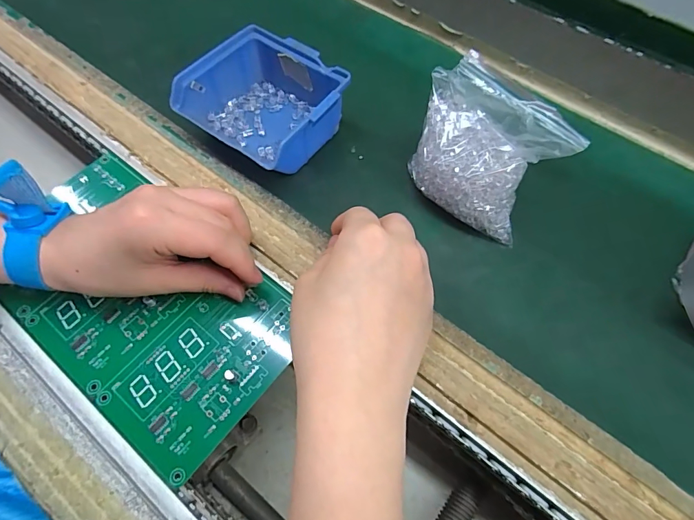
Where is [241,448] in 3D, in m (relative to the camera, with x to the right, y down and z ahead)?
(-0.083, 0.149, 0.329)

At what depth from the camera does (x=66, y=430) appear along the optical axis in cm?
23.4

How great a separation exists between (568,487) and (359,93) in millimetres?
316

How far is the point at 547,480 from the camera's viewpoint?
0.751ft

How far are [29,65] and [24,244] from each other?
22.7 cm

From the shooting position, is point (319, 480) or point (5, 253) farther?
point (5, 253)

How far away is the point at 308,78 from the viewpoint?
1.059 ft

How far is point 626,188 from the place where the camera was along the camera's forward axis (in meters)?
0.311

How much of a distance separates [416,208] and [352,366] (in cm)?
16.1

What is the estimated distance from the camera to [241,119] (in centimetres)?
33.9

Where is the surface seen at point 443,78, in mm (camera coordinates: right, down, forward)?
(65, -123, 284)

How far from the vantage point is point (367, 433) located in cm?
17.1

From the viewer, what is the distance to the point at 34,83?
0.364 meters

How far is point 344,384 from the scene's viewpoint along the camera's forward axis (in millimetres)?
178

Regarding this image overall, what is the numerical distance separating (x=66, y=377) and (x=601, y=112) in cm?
43.7

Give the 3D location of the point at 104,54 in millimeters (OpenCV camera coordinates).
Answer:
(-222, -188, 383)

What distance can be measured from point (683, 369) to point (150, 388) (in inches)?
12.75

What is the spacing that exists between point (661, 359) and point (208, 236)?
0.925 ft

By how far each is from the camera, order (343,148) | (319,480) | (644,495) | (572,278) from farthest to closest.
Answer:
(343,148), (572,278), (644,495), (319,480)

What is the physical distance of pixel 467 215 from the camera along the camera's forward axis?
0.284m

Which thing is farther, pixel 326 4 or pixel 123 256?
pixel 326 4

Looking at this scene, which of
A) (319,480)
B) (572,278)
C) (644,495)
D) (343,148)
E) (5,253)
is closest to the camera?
(319,480)
